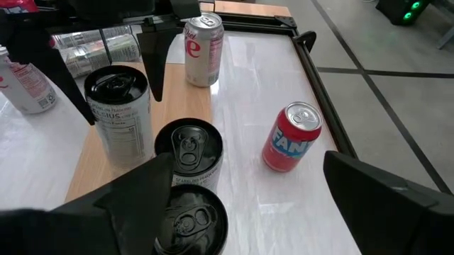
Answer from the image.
**Question:** For the tall can seen at (296, 127) and the black-topped metal can seen at (117, 88) to be equally far from the camera by moving only the black-topped metal can seen at (117, 88), should the black-topped metal can seen at (117, 88) go toward the camera or away from the camera?
**Answer:** away from the camera

**Question:** If the black-topped metal can seen at (117, 88) got shoved away from the tall can seen at (296, 127), would it move to the right from the camera's view?
**Answer:** no

**Question:** To touch the tall can seen at (296, 127), would the camera have to travel farther than the black-topped metal can seen at (117, 88) is from it?
**Answer:** yes

**Question:** If the photo were rotated 90 degrees clockwise, would the black-topped metal can seen at (117, 88) appear above or below the tall can seen at (296, 127)?
**Answer:** above

